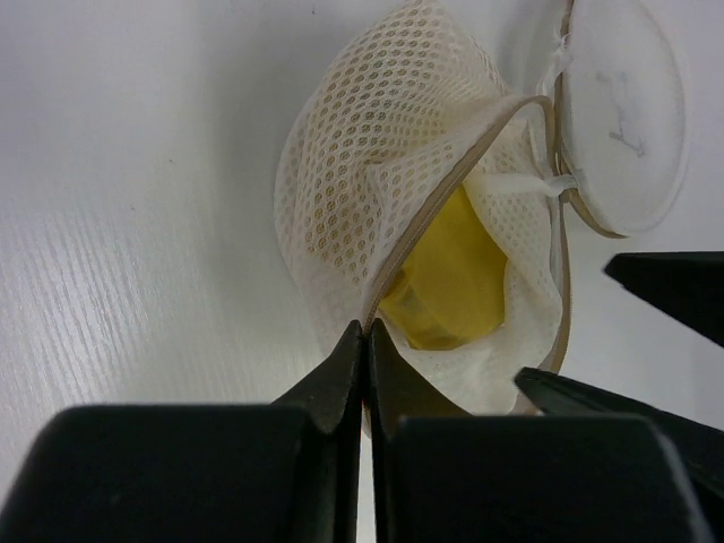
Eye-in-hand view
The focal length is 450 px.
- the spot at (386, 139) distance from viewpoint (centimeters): 15.7
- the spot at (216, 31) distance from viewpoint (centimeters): 19.4
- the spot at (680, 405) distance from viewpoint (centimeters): 35.9
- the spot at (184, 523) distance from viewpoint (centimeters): 3.0
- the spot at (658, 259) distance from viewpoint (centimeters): 15.9
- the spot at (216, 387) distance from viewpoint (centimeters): 21.1
